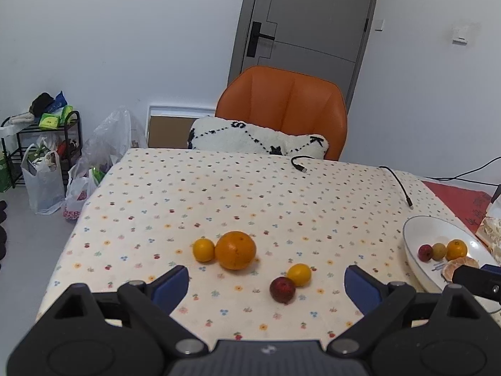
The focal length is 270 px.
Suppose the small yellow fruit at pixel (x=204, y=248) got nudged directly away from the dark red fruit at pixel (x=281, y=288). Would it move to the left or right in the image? left
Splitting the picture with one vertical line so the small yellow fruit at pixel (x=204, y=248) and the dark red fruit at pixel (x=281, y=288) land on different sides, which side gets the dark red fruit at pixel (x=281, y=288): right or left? right
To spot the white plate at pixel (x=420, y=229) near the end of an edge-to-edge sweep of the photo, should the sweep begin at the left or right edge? left
